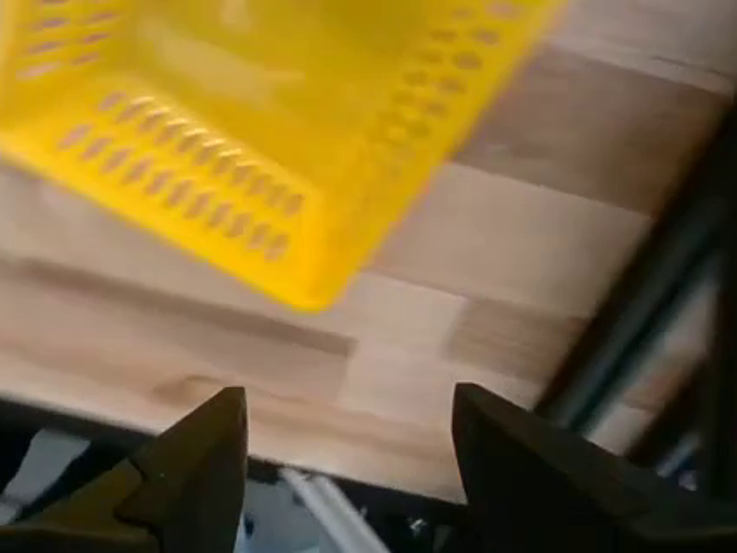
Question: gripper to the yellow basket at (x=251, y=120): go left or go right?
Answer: left

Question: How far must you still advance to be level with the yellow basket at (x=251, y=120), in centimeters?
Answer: 10.8 centimeters

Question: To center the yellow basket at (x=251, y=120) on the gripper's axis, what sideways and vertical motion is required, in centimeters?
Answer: left by 2.8 centimeters / up by 5.0 centimeters

